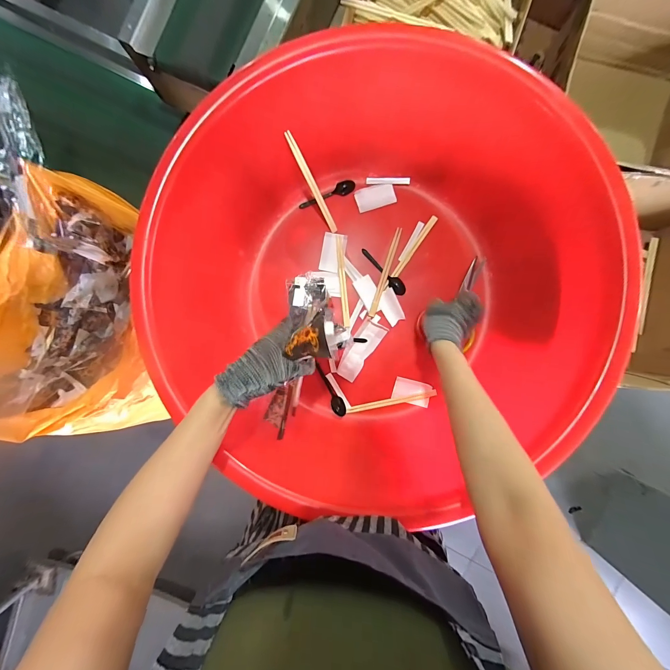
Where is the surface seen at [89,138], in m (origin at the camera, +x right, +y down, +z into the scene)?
(-0.639, -0.510, 0.752)

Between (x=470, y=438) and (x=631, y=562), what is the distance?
4.931ft

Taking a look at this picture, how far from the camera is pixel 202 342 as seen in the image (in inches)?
19.70

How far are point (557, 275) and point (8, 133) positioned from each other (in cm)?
95.5

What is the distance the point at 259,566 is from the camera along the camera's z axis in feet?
0.793

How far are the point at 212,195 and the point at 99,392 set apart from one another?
41.9cm

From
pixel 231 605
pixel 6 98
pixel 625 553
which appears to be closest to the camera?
pixel 231 605

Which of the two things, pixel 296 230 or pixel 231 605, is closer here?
pixel 231 605

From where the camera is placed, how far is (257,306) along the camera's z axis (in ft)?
2.034

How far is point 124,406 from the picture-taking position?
65.6 cm

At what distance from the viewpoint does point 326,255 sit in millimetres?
602

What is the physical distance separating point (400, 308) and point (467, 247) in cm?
18.5

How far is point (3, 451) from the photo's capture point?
1.283 meters

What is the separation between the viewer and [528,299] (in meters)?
0.521

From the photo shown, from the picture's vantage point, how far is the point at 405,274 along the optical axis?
0.601 meters

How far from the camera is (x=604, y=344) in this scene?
15.38 inches

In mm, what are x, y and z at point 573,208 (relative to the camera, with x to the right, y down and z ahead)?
(358, -190, 434)

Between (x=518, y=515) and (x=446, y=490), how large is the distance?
0.147 metres

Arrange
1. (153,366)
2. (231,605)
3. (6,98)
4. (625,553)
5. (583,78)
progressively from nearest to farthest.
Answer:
(231,605) → (153,366) → (6,98) → (583,78) → (625,553)

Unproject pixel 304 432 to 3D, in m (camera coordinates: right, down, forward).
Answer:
(-0.059, 0.187, 0.556)

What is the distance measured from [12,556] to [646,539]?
105.52 inches

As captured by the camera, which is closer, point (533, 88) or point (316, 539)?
point (316, 539)

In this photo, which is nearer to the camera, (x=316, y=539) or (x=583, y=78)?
(x=316, y=539)
